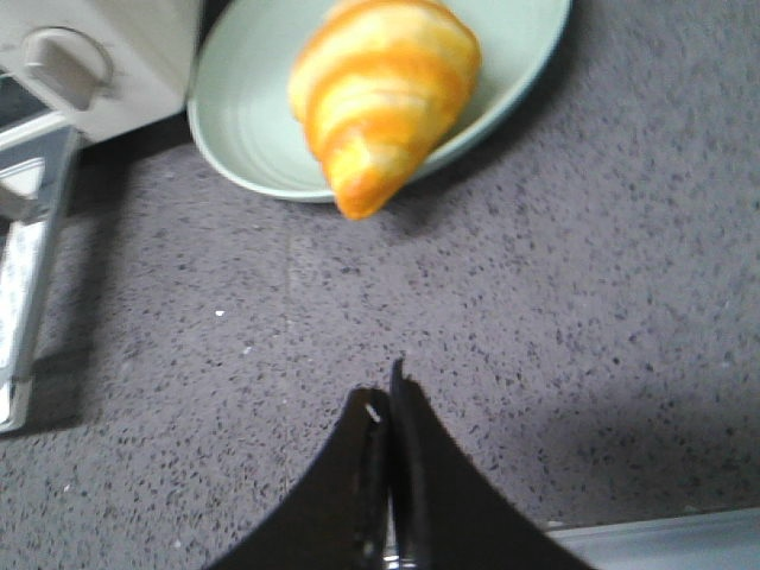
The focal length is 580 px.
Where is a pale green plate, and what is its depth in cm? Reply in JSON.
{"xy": [242, 113], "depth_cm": 31.8}
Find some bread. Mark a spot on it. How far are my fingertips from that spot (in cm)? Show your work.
Where the fingertips would meet: pixel (391, 431), depth ≈ 11.7 cm
Bread: pixel (382, 95), depth ≈ 21.5 cm
Forward = object depth - fingertip depth = 21.5 - 11.7 = 9.8 cm
Right of the fingertips ≈ -0.1 cm
Down from the fingertips ≈ -9.6 cm
Straight-line distance = √(forward² + right² + down²) = √(9.8² + (-0.1)² + (-9.6)²) = 13.7 cm
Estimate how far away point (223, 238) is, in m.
0.295
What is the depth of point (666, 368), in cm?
19.2
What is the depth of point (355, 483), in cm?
7.9
